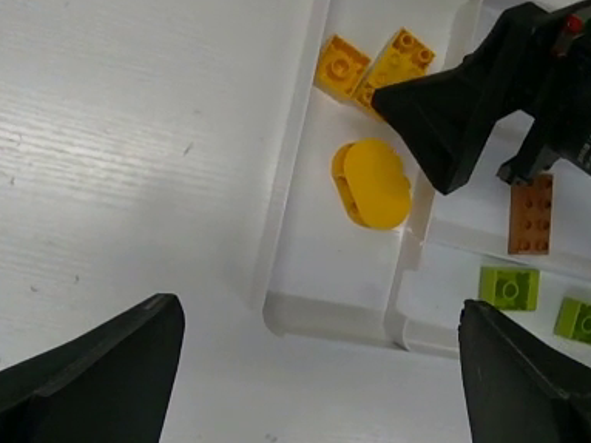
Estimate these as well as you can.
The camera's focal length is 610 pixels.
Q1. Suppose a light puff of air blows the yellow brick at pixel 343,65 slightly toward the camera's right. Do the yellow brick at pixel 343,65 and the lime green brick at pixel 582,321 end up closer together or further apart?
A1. Closer together

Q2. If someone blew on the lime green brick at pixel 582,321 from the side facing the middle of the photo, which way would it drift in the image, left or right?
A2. Right

